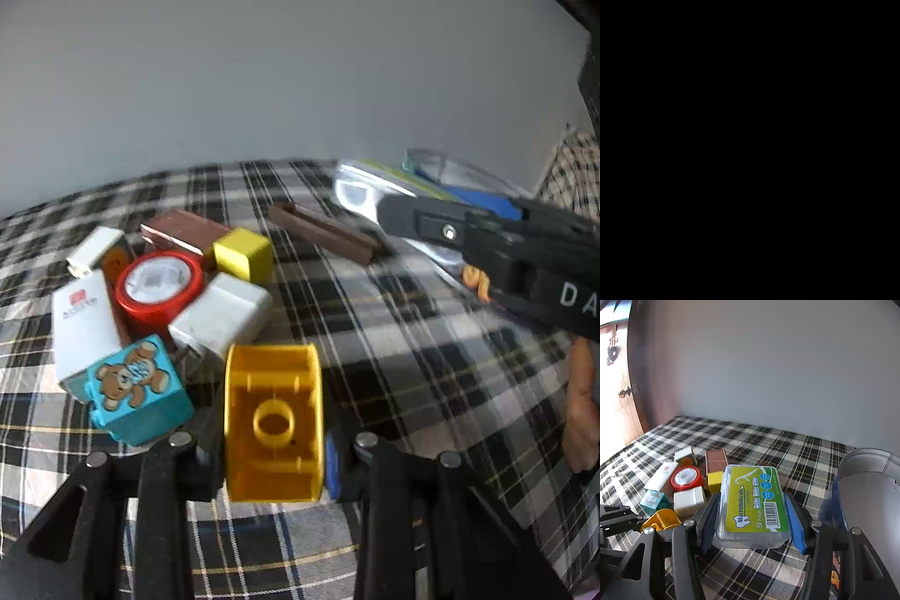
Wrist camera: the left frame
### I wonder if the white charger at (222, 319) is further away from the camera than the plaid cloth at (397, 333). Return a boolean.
false

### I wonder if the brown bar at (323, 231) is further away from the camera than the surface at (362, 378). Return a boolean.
true

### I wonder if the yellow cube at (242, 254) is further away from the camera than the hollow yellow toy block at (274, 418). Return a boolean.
true

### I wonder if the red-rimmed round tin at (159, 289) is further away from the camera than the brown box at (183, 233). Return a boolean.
false

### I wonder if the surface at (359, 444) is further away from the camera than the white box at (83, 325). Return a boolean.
false

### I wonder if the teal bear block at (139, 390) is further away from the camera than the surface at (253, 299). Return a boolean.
false

